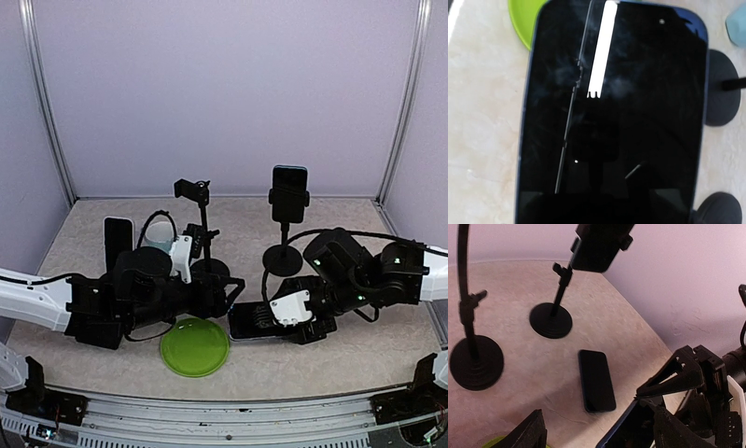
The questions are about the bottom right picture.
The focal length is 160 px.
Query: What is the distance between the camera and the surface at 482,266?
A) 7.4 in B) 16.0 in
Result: B) 16.0 in
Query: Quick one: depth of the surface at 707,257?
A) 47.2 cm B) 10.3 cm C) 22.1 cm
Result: A) 47.2 cm
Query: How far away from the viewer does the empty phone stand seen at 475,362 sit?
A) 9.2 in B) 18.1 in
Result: A) 9.2 in
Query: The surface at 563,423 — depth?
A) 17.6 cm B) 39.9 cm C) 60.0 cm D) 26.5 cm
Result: D) 26.5 cm
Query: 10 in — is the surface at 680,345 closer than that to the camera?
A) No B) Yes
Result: A) No
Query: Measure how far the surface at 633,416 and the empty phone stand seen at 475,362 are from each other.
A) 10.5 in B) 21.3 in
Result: A) 10.5 in
